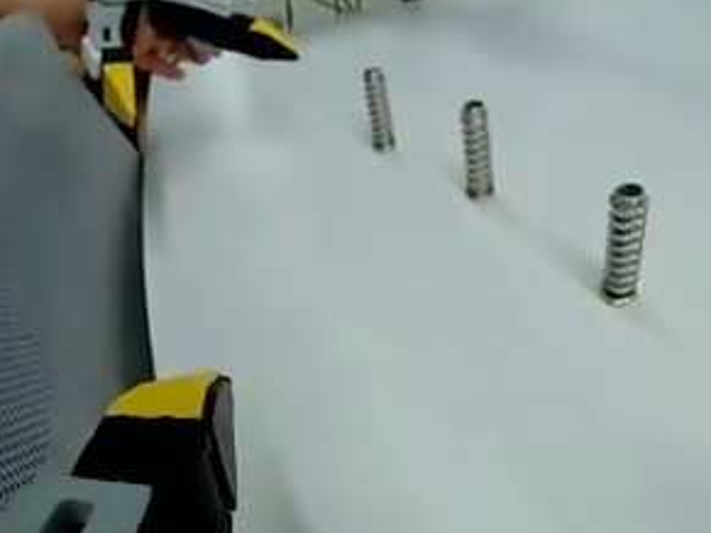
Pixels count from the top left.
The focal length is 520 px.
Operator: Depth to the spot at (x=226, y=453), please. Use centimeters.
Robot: Looks like 9.0 cm.
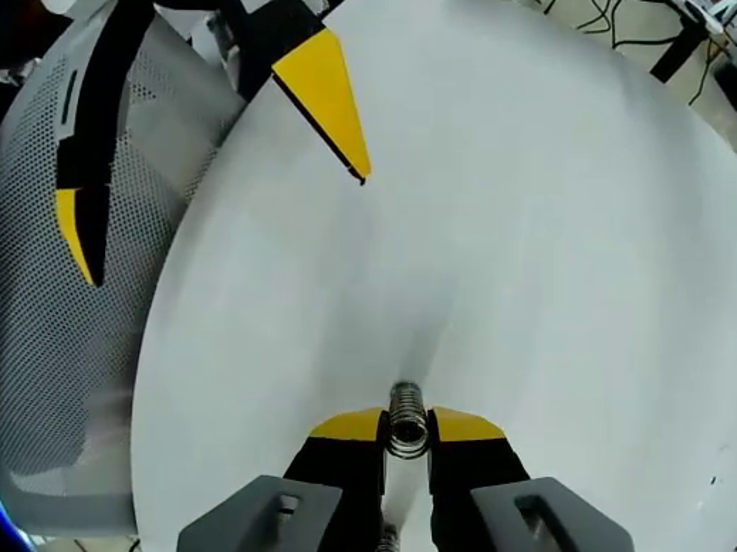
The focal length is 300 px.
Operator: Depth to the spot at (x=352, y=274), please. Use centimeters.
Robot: Looks like 17.1 cm.
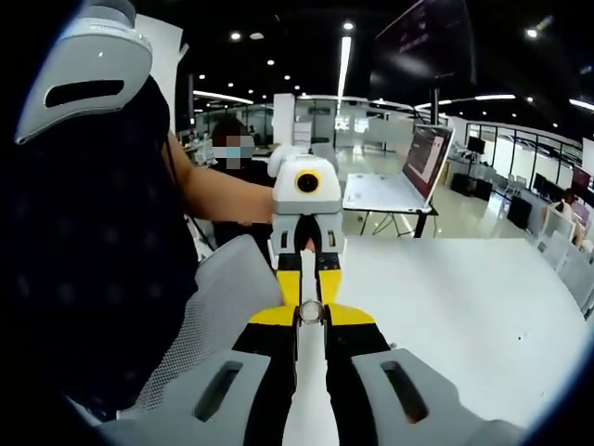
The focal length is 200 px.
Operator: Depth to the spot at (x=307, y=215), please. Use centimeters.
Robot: Looks like 23.6 cm.
